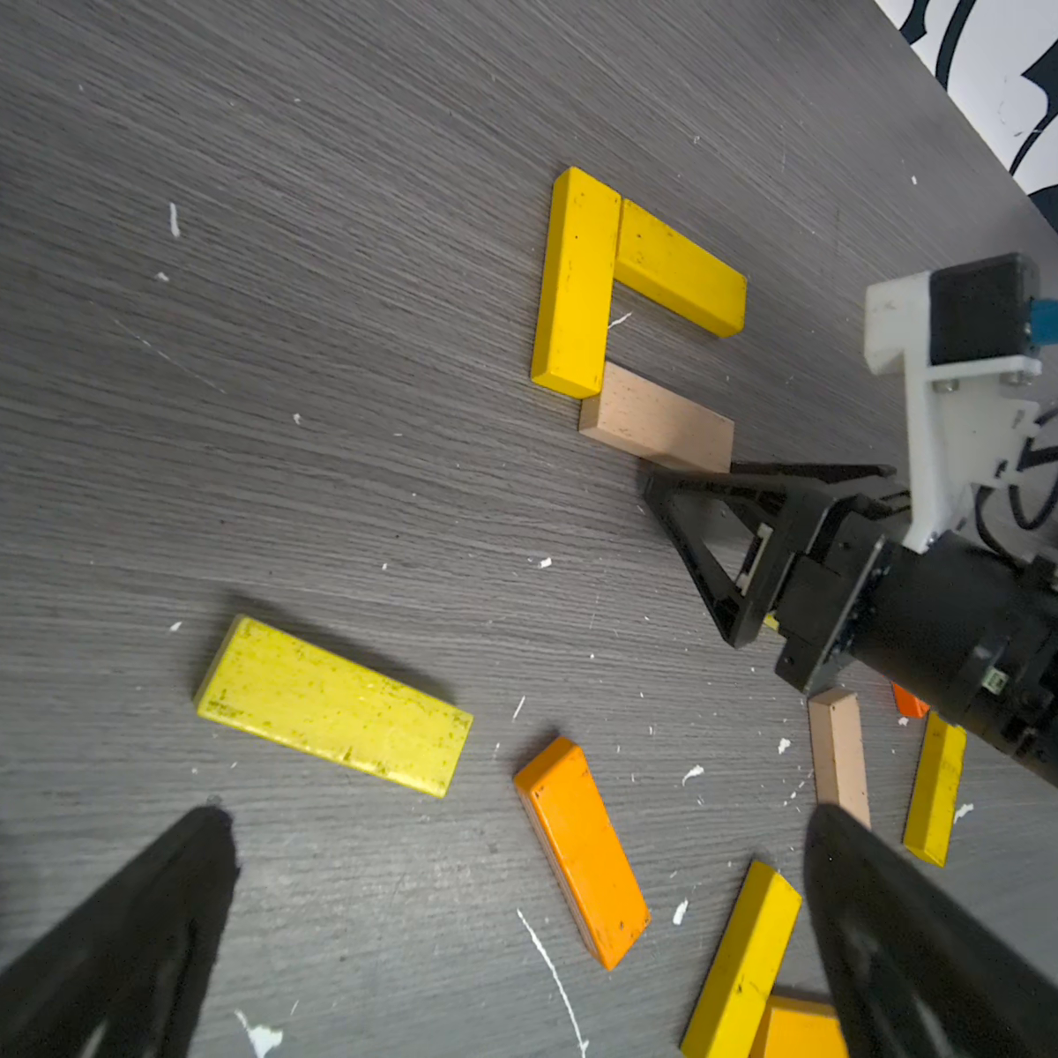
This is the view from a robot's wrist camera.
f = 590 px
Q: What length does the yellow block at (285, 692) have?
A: 88 mm
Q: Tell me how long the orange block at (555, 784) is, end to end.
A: 89 mm
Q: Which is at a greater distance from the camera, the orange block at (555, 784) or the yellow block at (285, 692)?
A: the orange block
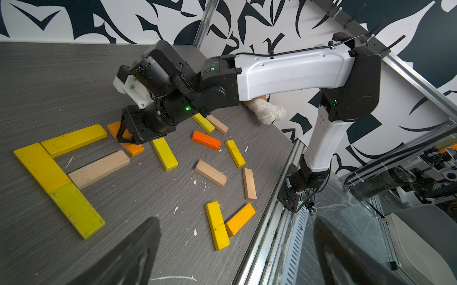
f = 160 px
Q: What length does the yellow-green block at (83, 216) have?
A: 89 mm
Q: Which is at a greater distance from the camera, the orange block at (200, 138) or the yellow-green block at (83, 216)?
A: the orange block
